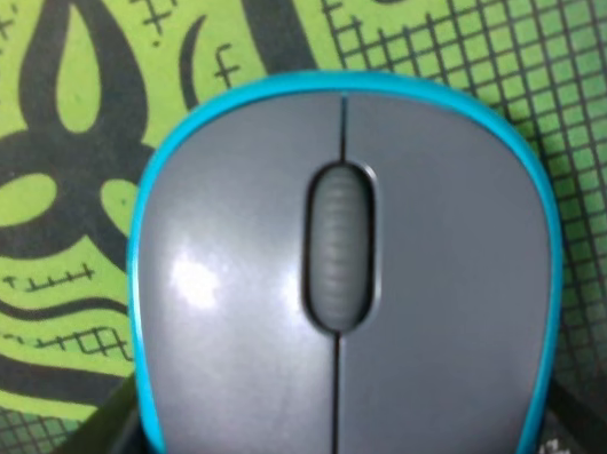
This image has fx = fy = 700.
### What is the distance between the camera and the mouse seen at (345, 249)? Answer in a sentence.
The image puts the mouse seen at (345, 249) at a depth of 8.8 cm.

